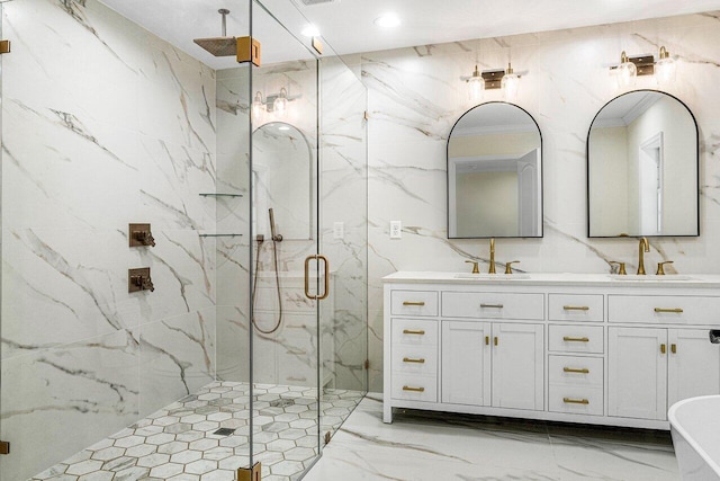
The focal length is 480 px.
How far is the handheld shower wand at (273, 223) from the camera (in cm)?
191.5
